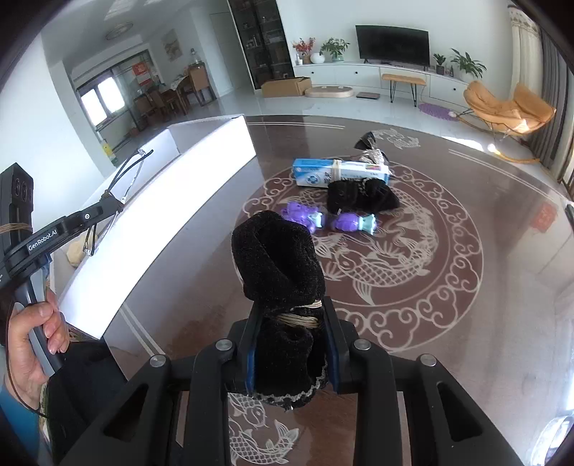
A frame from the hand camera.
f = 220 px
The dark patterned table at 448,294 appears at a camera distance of twenty centimetres.
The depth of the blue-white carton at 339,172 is thirty centimetres.
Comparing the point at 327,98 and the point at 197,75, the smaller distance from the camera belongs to the point at 327,98.
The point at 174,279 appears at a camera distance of twenty-nine centimetres.
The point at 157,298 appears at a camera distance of twenty-seven centimetres.
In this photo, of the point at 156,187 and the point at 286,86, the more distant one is the point at 286,86.
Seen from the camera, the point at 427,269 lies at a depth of twenty-two centimetres.
